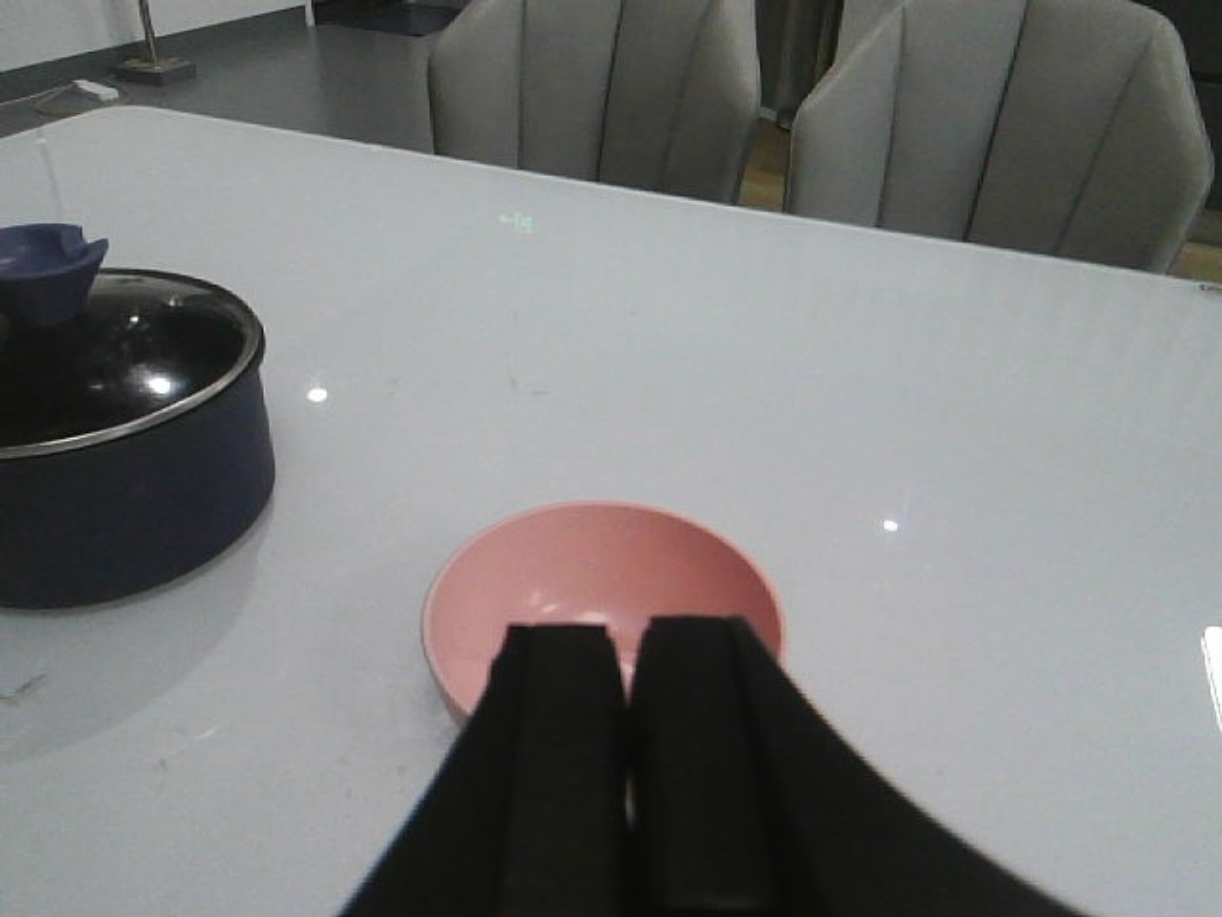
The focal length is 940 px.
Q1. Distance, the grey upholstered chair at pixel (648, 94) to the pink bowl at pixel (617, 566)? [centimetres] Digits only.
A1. 102.6

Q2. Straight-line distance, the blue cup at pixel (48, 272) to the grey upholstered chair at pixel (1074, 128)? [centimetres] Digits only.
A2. 110.7

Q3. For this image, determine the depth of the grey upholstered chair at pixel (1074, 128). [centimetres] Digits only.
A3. 111.9

